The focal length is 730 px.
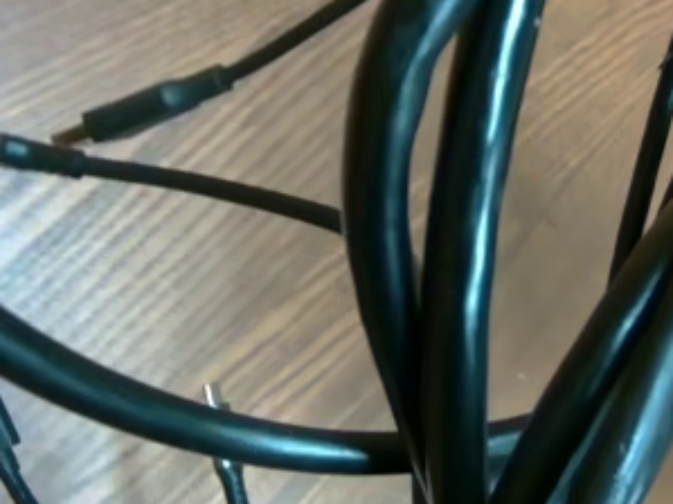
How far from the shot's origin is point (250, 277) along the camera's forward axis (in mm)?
398

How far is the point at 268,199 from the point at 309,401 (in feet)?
0.366

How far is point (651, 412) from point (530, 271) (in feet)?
1.412

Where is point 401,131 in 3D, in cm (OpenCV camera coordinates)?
(0.6, -1.1, 7.1)

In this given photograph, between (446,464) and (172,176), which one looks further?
(172,176)

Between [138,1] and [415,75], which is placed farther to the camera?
[138,1]

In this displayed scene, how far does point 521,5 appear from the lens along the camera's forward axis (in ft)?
0.228

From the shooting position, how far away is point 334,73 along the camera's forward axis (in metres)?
0.453

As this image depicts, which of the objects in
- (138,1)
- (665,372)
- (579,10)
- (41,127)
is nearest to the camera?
(665,372)

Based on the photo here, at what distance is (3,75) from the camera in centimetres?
37.0

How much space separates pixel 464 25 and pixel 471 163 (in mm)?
13

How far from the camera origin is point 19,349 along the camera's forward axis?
7.6cm

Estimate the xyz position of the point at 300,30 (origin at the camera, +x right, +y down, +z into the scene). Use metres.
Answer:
(-0.019, -0.129, 0.449)

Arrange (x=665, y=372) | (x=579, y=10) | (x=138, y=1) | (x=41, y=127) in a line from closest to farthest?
(x=665, y=372), (x=41, y=127), (x=138, y=1), (x=579, y=10)

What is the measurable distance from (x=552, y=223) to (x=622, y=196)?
85mm

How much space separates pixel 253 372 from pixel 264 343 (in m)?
0.016

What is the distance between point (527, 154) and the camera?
51.2 centimetres

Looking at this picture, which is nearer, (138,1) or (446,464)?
(446,464)

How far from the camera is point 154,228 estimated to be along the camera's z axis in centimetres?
38.2

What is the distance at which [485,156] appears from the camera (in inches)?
2.81

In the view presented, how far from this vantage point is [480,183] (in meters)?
0.072

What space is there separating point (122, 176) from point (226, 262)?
6.3cm

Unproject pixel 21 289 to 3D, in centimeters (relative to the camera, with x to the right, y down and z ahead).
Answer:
(-13.5, 1.7, 35.0)
